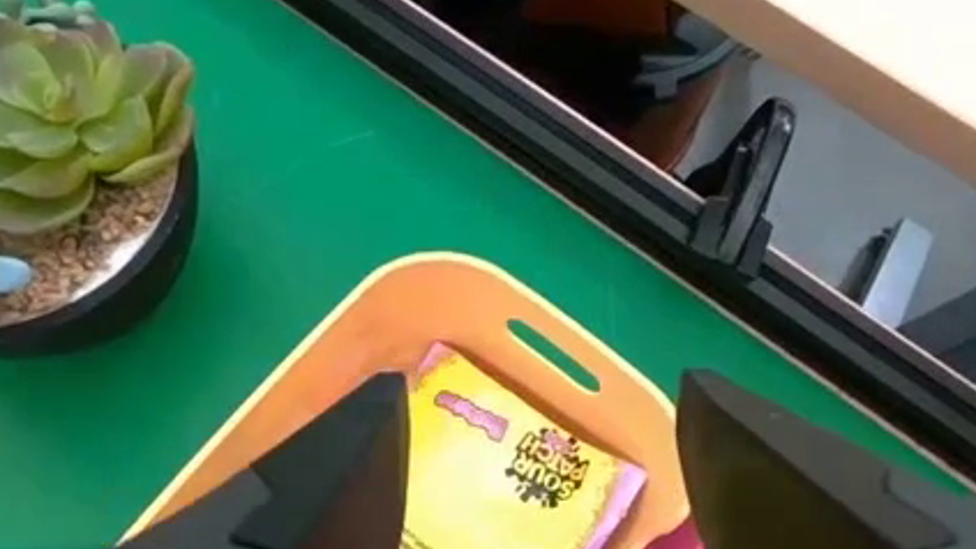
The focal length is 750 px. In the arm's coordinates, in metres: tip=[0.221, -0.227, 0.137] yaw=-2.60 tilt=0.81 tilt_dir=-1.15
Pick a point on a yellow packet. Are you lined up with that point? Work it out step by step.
Yellow packet: at (494, 536)
Going straight down, the gripper lands at: (460, 537)
Offset right in the picture ≈ 0.011 m
Offset up in the picture ≈ 0.001 m
Picture right, in the arm's axes = (cos(yaw), sin(yaw)) = (cos(-2.60), sin(-2.60)) = (-0.857, -0.516)
Picture up, in the arm's axes = (-sin(yaw), cos(yaw)) = (0.516, -0.857)
Move = offset right * picture right + offset up * picture up = 0.011 * (-0.857, -0.516) + 0.001 * (0.516, -0.857) = (-0.009, -0.007) m
Goal = tip + move = (0.221, -0.227) + (-0.009, -0.007) = (0.212, -0.234) m
Distance to move = sqrt((-0.009)^2 + (-0.007)^2) = 0.011 m
Lined up (within 0.02 m)? 0.011 < 0.02, so yes
